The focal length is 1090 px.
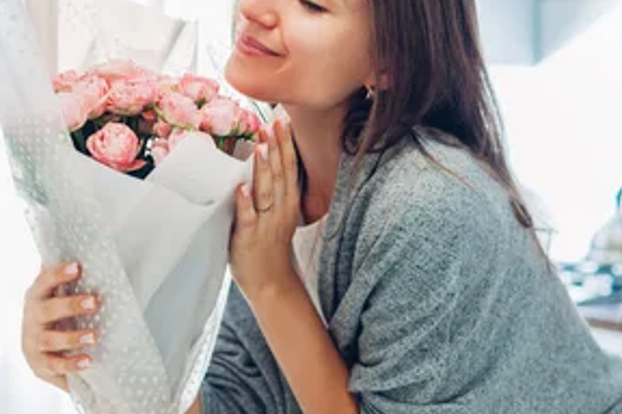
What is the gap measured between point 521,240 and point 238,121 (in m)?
0.34

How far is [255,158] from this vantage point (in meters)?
1.08

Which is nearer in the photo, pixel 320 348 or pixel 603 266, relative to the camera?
pixel 320 348

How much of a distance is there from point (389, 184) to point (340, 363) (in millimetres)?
194

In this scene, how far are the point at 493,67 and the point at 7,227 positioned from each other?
1561mm

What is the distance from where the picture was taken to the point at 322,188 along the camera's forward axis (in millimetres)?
1313

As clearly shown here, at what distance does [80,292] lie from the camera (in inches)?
38.3

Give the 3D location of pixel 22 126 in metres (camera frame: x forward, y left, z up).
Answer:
(0.91, 0.24, 0.07)

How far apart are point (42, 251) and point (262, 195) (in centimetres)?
22

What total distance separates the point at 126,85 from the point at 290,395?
45cm

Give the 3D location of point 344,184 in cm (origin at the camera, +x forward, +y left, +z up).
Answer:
(118, -4, 2)

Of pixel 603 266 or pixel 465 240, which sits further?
pixel 603 266

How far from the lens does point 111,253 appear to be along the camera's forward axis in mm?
933

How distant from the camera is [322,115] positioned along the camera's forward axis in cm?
128

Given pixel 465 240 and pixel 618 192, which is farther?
pixel 618 192

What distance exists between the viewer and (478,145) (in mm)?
1226

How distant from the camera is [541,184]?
11.3 feet

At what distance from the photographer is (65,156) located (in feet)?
2.97

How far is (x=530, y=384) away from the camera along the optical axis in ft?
3.82

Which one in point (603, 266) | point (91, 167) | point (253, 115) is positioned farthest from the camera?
point (603, 266)

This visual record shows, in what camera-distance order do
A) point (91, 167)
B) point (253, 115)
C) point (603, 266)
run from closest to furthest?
point (91, 167) → point (253, 115) → point (603, 266)

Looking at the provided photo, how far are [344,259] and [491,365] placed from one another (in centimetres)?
19

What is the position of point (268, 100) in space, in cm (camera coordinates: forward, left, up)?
(117, 5, 11)
